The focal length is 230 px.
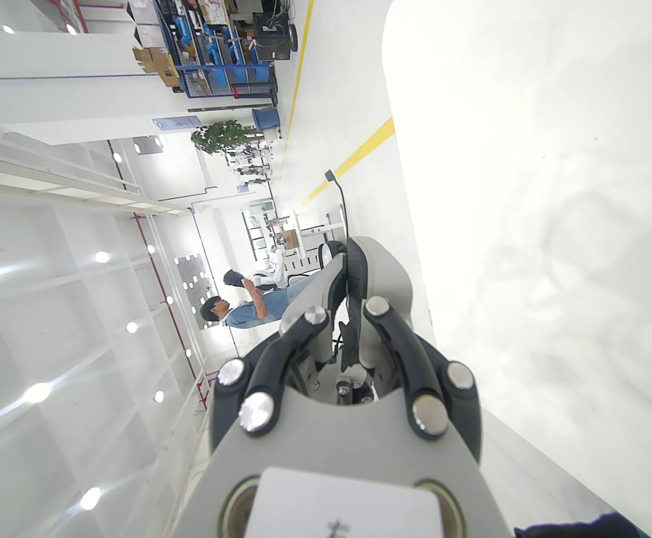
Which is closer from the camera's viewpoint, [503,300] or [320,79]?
[503,300]

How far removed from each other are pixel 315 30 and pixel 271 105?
2.810 m

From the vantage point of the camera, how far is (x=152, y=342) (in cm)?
489.3

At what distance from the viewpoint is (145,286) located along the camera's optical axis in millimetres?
5319

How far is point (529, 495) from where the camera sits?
114.4 cm

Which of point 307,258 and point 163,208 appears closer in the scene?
point 307,258

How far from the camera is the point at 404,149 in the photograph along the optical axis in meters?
0.363

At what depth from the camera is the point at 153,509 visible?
3773mm

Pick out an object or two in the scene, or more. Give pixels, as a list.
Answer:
- zip tie (330, 177)

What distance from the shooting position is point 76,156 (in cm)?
426.6

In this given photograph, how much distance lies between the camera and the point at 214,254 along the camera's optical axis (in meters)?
6.343

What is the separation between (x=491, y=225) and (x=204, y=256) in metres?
7.309

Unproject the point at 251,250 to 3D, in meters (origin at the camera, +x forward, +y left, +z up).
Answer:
(6.397, 2.657, 0.033)

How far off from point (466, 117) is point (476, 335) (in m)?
0.274

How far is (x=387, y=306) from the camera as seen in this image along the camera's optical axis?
8.5 cm

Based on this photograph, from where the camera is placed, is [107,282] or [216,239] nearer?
[107,282]

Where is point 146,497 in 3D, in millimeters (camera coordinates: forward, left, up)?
(3754, 3321, -4099)

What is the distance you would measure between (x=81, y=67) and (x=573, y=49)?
6431 mm
